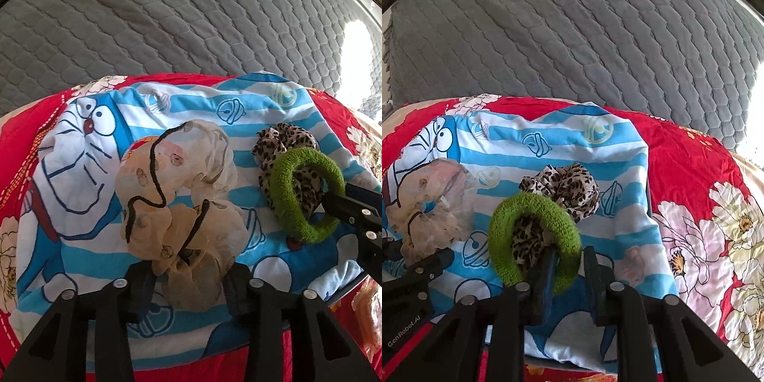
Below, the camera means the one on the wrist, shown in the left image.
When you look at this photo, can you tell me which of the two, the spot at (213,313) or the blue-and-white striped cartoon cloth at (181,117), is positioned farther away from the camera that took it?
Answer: blue-and-white striped cartoon cloth at (181,117)
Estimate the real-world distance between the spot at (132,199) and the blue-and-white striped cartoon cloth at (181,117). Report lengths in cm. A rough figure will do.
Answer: 14
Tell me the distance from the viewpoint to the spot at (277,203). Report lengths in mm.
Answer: 121
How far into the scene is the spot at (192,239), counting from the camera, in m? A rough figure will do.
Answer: 0.09
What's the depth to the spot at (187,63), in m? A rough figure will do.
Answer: 0.34
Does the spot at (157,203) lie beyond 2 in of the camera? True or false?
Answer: True.
